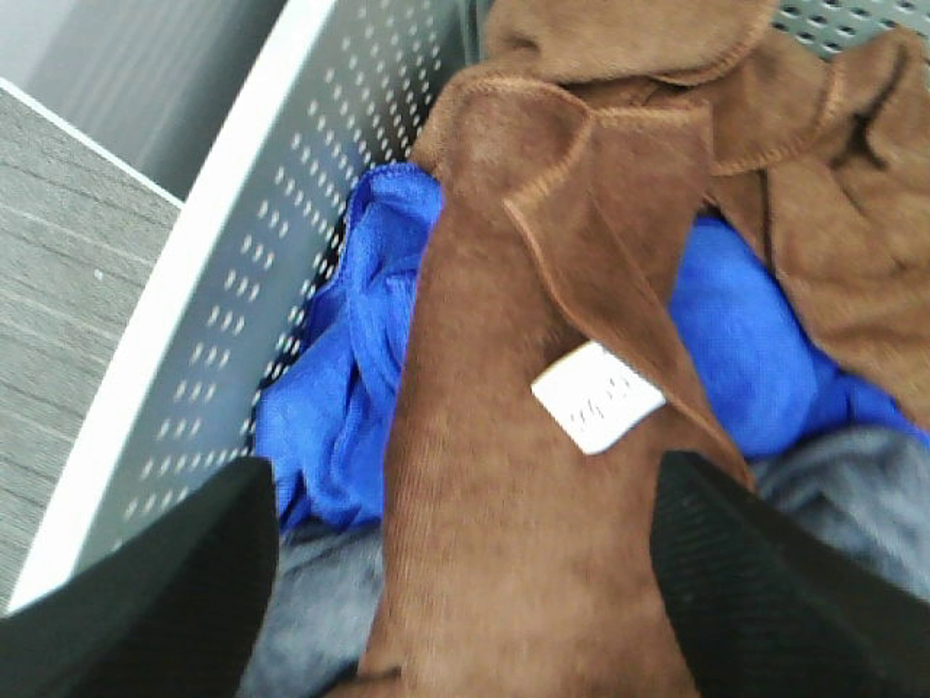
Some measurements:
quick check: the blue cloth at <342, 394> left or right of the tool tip left
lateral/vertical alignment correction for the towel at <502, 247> right 1.4 centimeters, up 1.4 centimeters
